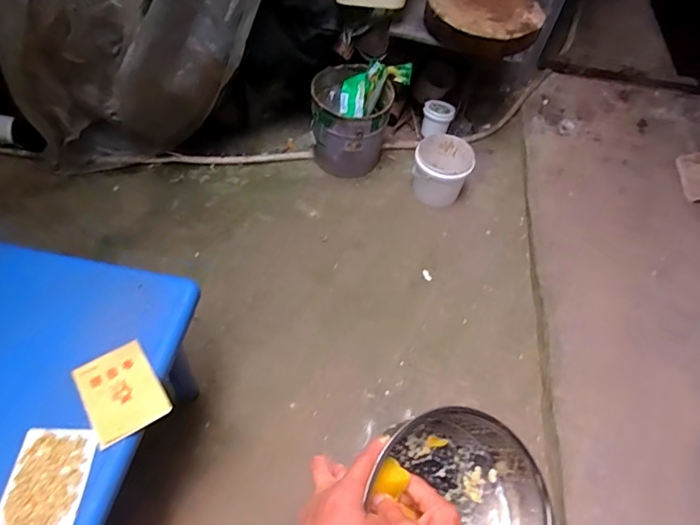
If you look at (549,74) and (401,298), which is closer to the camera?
(401,298)

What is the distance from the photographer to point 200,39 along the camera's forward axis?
1486 millimetres

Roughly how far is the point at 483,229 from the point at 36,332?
53.00 inches

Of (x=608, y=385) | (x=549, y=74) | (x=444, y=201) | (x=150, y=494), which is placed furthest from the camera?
(x=549, y=74)

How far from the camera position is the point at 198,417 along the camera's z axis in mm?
1304

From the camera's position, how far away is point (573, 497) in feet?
4.00

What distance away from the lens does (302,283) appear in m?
1.56

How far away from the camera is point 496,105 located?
1941 mm

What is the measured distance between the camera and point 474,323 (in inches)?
60.26

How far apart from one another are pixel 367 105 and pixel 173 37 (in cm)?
62.5

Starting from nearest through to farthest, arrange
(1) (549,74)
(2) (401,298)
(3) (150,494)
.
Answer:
(3) (150,494) → (2) (401,298) → (1) (549,74)

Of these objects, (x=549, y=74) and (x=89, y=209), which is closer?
(x=89, y=209)

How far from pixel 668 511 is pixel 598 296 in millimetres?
611

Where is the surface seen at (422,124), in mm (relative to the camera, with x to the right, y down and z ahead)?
(282, -537, 1908)

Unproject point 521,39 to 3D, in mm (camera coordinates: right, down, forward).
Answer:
(552, -716, 1575)

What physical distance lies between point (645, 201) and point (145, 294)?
5.581ft

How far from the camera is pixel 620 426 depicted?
1292 millimetres

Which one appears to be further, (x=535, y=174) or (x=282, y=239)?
(x=535, y=174)

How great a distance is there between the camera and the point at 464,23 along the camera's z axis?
152.7 cm

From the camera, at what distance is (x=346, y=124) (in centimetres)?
161.2

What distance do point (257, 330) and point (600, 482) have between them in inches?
39.27

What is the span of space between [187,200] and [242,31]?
58.5 cm

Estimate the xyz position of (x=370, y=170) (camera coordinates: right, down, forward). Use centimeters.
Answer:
(7.5, -34.4, 182.7)
